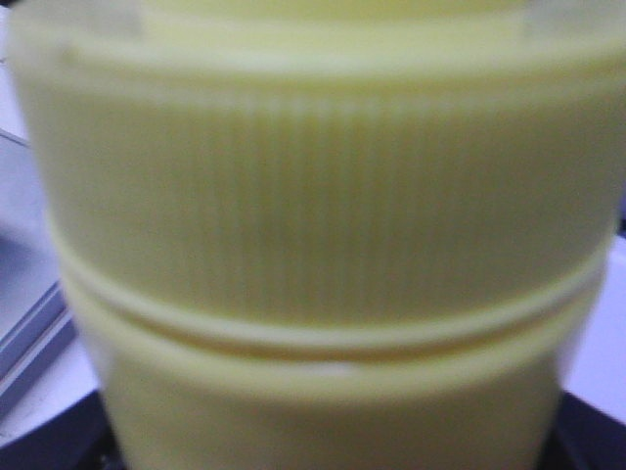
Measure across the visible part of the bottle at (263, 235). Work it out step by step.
Real size: about 19.7 cm
Endpoints: (52, 235), (611, 235)
Size in pixels = 611 - 52 = 559 px
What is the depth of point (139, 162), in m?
0.109
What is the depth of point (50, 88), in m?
0.152
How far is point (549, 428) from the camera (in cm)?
8.6
